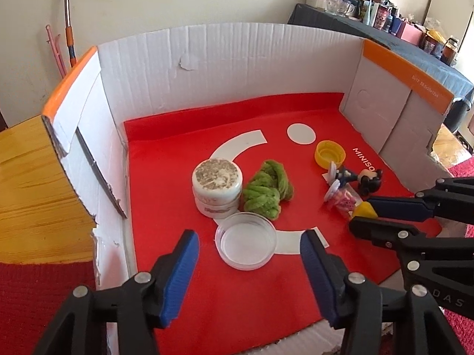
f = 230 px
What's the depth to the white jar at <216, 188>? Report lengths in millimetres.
Close to 145 millimetres.
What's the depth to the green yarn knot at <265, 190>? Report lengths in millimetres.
Close to 155 millimetres.
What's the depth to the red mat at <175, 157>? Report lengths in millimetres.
Close to 199 millimetres.
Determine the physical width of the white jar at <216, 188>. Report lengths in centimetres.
3 centimetres, roughly.
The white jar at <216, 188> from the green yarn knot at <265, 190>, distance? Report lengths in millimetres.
About 34 millimetres, straight-line.
